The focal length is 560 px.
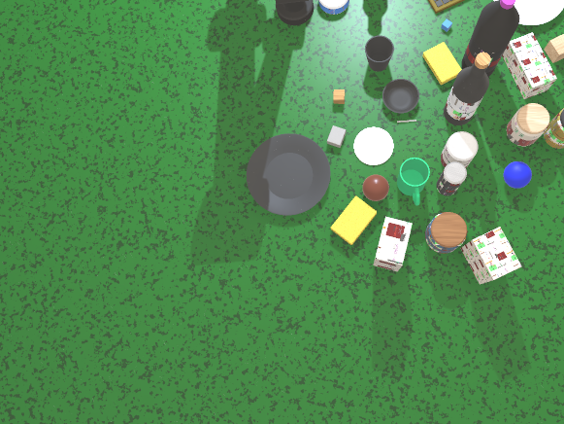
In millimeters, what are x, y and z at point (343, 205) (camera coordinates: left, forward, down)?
(-157, 1415, -16)

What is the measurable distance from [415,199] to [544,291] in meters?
0.383

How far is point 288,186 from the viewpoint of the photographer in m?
1.440

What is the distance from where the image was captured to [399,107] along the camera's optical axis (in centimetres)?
144.1

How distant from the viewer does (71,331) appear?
1447 millimetres

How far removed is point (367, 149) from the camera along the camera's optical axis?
1.431m

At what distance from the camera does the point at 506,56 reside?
1.412 meters

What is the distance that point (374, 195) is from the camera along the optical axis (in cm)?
135.5

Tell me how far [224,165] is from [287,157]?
0.168 meters

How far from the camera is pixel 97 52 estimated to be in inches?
62.70

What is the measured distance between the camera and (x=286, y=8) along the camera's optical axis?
1.493 metres

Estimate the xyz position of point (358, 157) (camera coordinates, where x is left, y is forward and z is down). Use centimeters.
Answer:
(-19.9, 143.0, -14.2)

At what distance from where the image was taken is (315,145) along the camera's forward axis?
4.703 feet

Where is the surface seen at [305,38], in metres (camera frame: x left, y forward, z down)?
(-0.064, 1.519, -0.475)

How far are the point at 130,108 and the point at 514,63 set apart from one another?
1.023 m

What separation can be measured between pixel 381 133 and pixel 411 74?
0.606 feet
